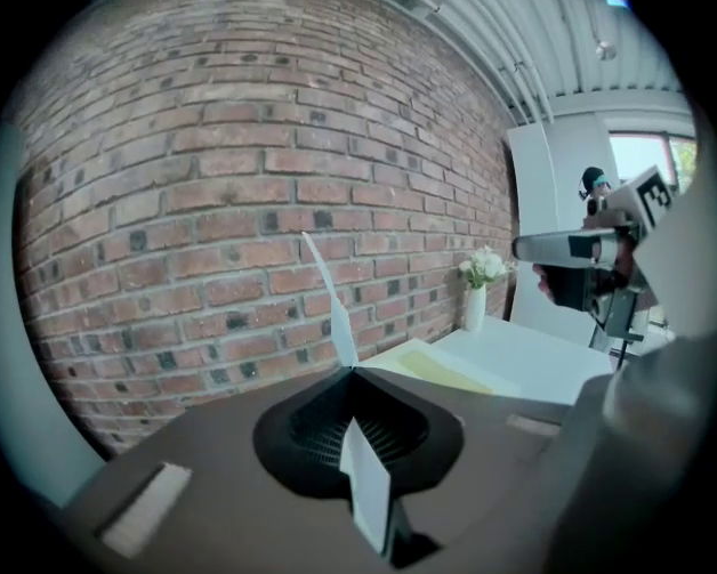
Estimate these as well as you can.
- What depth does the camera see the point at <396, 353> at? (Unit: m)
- 0.457 metres.
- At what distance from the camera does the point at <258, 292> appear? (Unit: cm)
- 29.4 centimetres.
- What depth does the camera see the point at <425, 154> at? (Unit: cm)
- 43.3 centimetres.
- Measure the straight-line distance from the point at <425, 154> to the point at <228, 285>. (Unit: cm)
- 61.9 centimetres.
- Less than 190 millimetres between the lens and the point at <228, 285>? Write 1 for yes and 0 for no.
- 0
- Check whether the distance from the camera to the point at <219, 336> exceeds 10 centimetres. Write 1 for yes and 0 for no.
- 1
